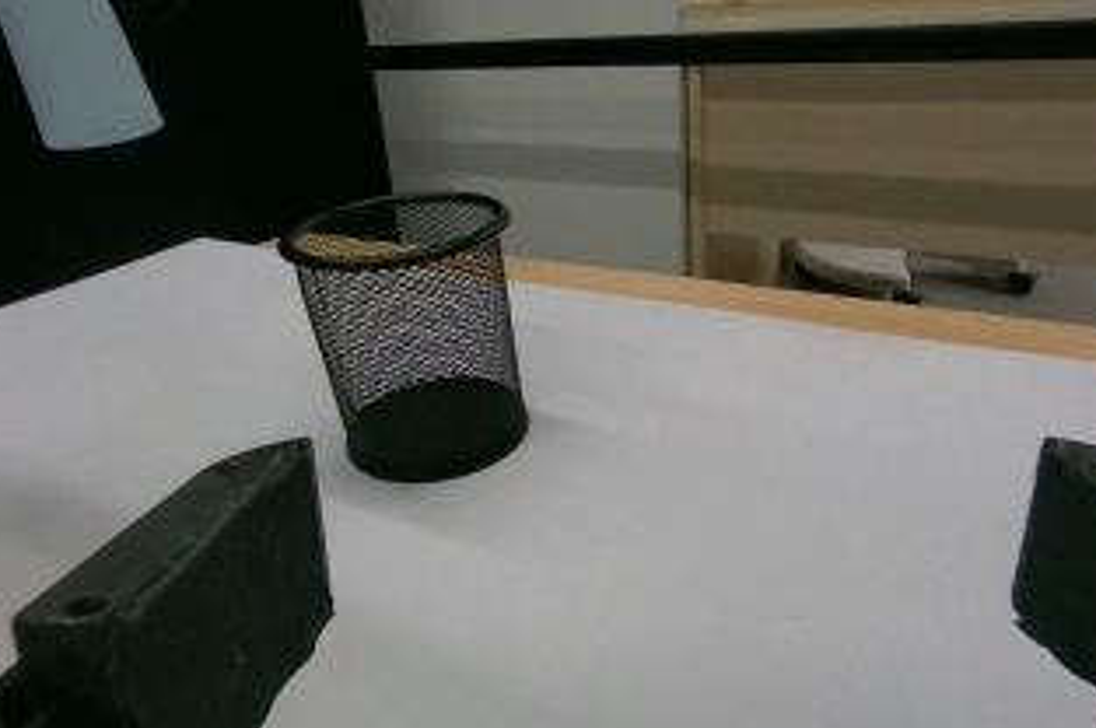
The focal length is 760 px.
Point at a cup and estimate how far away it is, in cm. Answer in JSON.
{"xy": [397, 257], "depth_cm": 26.7}
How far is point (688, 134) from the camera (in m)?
1.473
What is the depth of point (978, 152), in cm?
126.4
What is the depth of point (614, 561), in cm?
26.6
